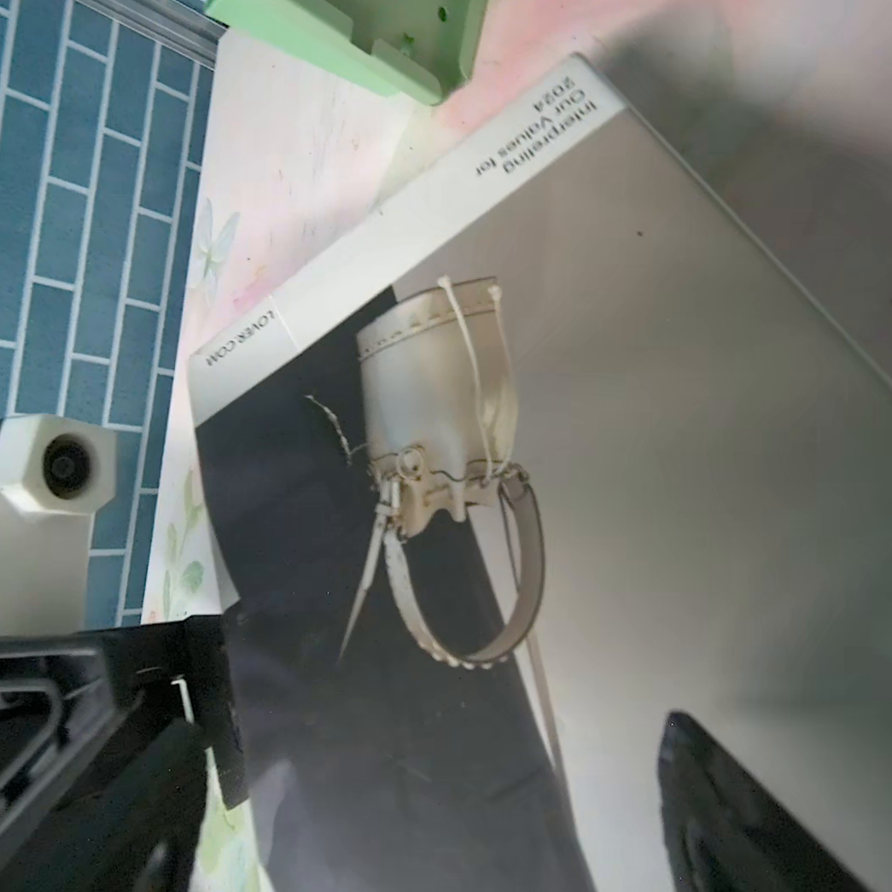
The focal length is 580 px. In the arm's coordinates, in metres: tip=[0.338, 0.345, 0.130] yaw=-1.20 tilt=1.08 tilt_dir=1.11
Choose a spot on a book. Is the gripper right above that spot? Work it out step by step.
Book: pixel (785, 576)
Where the gripper would land: (567, 712)
Error right in the image ≈ 0.038 m
Error up in the image ≈ 0.025 m
Image right, in the arm's axes = (cos(yaw), sin(yaw)) = (cos(-1.20), sin(-1.20)) = (0.362, -0.932)
Image up, in the arm's axes = (-sin(yaw), cos(yaw)) = (0.932, 0.362)
Move = error right × image right + error up × image up = 0.038 × (0.362, -0.932) + 0.025 × (0.932, 0.362) = (0.037, -0.026) m
New position = tip + move = (0.338, 0.345) + (0.037, -0.026) = (0.375, 0.319) m
Distance to move = √(0.037² + (-0.026)²) = 0.045 m
Lined up (within 0.02 m)? 0.045 ≥ 0.02, so no
